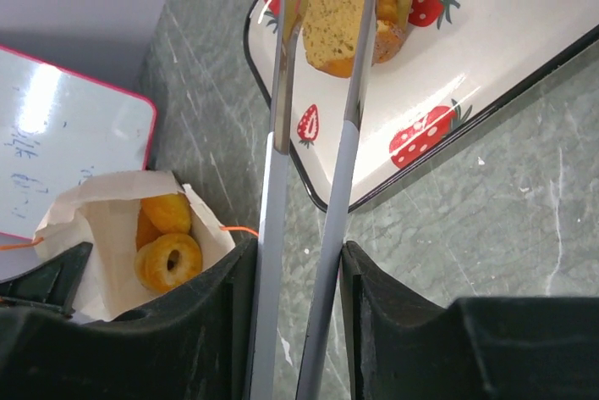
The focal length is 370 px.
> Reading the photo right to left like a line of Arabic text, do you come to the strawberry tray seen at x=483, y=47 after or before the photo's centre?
before
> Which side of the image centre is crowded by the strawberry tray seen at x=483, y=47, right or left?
right
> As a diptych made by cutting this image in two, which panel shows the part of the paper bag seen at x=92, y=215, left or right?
left
